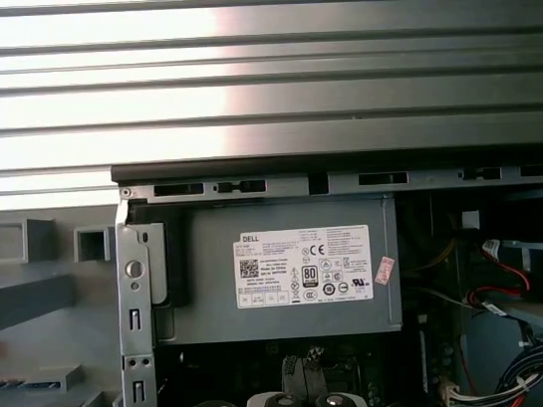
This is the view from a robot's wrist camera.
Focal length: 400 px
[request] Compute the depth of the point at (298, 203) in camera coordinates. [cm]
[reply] The point at (298, 203) sits about 22.4 centimetres away.
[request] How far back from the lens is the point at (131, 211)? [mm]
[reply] Looks like 214 millimetres.
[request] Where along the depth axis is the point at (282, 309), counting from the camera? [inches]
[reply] The depth is 8.7 inches.
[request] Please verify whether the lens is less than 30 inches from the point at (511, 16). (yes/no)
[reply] yes
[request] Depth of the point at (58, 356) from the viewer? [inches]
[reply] It's roughly 14.3 inches from the lens.
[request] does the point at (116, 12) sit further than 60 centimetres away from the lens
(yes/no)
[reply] no
